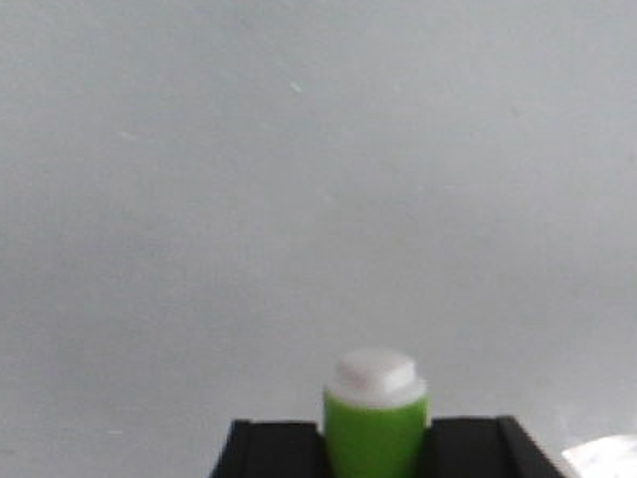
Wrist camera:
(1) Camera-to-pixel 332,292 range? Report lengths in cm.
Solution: 17.4
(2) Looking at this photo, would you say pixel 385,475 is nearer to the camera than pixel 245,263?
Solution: Yes
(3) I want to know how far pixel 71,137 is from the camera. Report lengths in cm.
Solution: 17.8
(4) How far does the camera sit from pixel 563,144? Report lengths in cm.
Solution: 16.7
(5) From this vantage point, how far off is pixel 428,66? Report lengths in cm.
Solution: 16.9
